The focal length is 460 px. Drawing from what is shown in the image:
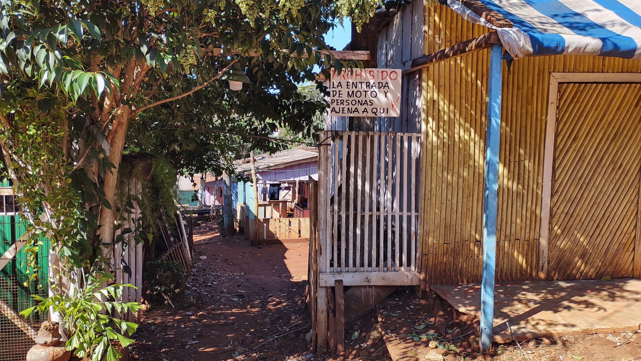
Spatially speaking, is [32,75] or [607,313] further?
[607,313]

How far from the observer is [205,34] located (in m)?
4.27

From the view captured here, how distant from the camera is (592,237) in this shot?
585cm

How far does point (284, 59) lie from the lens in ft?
14.6

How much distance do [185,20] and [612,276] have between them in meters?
5.82

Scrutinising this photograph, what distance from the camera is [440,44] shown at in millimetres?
5506

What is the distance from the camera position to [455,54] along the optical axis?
4664 mm

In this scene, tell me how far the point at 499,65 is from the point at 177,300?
19.7 ft

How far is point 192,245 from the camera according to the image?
12.0 metres

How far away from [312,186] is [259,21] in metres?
2.24

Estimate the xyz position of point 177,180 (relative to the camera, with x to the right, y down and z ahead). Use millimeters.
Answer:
(-2079, -2, 6695)

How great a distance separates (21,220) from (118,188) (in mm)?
1081

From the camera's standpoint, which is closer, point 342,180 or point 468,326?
point 468,326

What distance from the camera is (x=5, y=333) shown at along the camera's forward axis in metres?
4.42

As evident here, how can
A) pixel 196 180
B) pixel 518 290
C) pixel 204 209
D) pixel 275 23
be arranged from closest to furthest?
1. pixel 275 23
2. pixel 518 290
3. pixel 204 209
4. pixel 196 180

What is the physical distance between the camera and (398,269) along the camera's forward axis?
5647 mm

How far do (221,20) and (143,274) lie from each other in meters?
4.70

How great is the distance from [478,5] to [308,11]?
1673mm

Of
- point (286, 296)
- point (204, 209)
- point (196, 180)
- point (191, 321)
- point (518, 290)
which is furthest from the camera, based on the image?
point (196, 180)

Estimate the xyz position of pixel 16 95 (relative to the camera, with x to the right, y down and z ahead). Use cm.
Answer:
(-236, -66, 355)

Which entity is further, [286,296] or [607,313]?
[286,296]

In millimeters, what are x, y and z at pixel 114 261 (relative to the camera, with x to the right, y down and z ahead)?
(-2232, 874, 4970)

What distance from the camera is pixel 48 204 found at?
13.1 ft
